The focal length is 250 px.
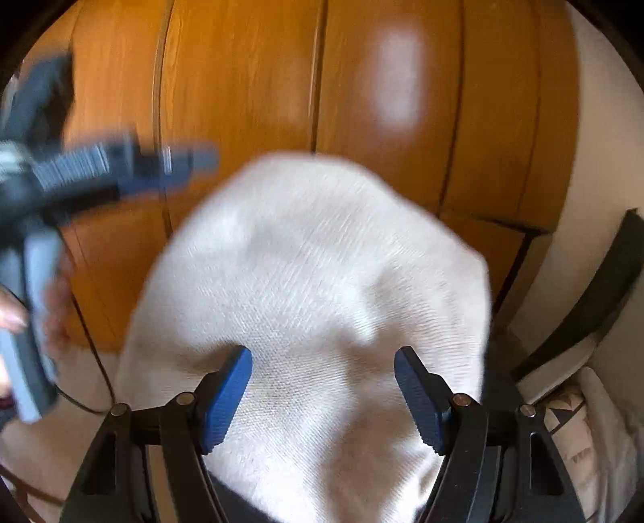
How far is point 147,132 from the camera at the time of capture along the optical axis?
1.219ft

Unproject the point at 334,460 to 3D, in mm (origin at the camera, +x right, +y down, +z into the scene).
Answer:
(6, 87, 98)

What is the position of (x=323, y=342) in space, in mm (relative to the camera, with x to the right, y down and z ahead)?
(1, 31, 121)

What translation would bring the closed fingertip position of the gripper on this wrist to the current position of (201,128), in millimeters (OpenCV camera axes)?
(-253, -357, 276)

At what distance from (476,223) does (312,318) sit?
0.718 metres

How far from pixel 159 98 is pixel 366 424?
0.630 m

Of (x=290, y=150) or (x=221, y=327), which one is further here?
(x=290, y=150)

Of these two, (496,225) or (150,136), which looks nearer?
(150,136)

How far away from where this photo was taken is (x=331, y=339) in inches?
4.81

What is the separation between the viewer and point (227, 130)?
16.65 inches

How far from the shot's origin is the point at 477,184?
55.9cm

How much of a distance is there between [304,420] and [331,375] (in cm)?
2.6

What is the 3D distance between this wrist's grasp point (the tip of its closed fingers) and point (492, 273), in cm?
89.4

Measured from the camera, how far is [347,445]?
0.335ft

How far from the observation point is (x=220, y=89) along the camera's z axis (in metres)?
0.365

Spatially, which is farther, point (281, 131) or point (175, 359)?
point (281, 131)

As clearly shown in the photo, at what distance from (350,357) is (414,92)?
59.6cm

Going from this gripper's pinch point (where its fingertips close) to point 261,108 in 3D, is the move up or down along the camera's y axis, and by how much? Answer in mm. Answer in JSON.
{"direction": "up", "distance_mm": 390}

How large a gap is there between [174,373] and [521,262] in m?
1.043

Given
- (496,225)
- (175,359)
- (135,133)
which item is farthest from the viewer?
(496,225)

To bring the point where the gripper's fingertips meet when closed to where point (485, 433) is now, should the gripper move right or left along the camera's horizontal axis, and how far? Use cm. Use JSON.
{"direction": "right", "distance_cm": 4.7}

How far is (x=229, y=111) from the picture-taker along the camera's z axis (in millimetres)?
399

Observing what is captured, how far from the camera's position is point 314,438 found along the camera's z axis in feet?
0.328

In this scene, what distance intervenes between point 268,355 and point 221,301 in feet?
0.118

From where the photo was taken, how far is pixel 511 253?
71.6 centimetres

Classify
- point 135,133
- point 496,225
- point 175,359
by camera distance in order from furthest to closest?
point 496,225
point 135,133
point 175,359

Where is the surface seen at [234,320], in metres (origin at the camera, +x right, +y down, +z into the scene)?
(-0.043, 0.019, 0.115)
